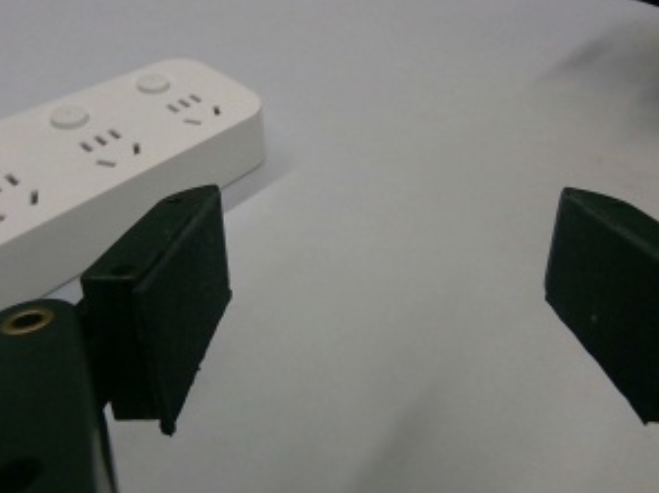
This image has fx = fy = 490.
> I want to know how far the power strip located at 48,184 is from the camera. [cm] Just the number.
18.3
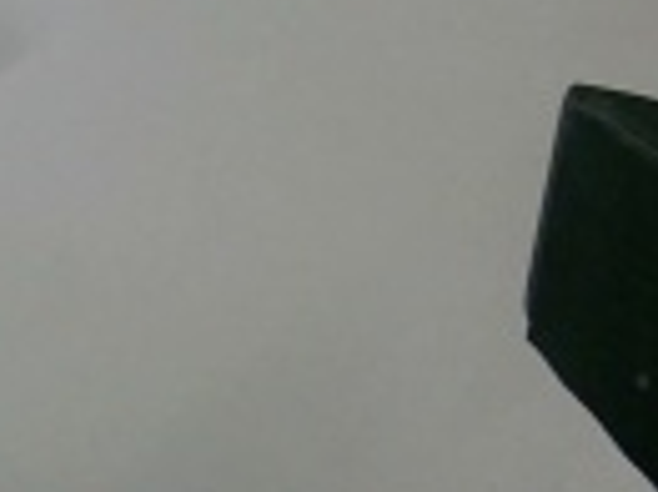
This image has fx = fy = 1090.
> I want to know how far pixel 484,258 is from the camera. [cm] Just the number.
24.0
